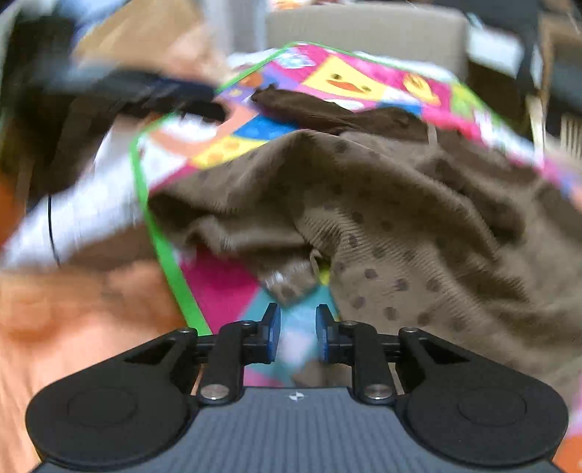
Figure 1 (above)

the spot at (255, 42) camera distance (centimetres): 207
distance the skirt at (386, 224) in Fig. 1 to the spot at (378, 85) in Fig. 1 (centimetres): 63
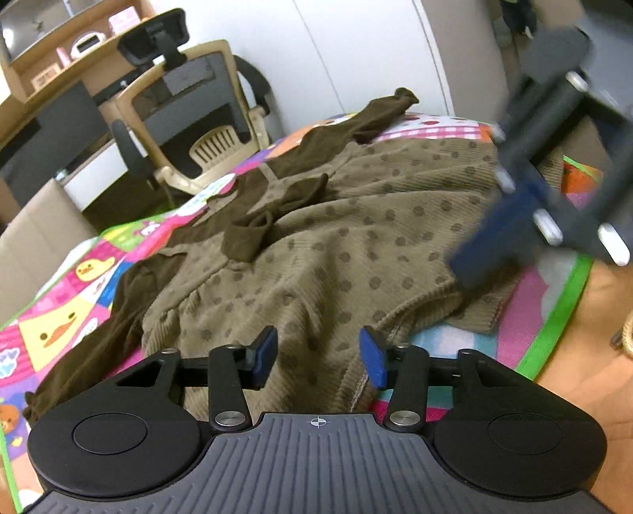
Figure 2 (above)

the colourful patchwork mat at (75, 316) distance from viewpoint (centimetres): 42
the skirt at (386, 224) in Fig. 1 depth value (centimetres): 19
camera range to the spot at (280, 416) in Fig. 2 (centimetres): 6
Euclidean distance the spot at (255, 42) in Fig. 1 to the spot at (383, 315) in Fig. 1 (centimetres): 268
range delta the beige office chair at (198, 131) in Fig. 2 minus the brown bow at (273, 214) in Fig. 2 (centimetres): 67
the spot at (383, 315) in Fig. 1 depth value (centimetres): 16
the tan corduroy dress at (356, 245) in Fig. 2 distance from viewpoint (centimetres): 21
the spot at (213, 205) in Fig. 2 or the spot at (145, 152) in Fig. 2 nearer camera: spot at (213, 205) in Fig. 2
